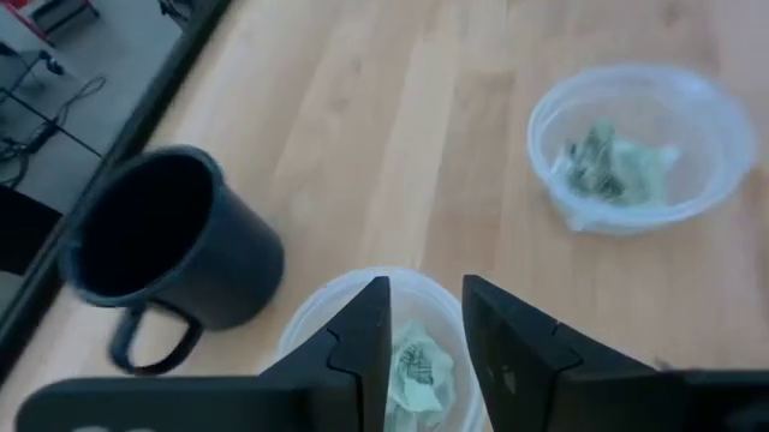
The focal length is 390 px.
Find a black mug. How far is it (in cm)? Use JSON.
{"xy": [172, 251], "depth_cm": 28.6}
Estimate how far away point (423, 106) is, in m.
0.331
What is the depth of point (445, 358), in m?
0.227
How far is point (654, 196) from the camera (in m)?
0.239
